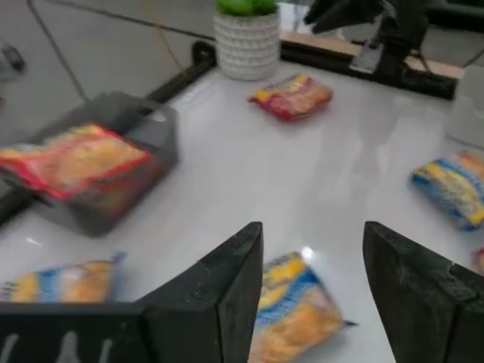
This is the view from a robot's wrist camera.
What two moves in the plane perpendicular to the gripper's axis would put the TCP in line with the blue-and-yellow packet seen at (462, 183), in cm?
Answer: It's 23 centimetres right and 10 centimetres down.
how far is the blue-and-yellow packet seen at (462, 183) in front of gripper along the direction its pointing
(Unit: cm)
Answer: Estimated 33 centimetres.
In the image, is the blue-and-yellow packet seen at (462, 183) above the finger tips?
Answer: Yes.
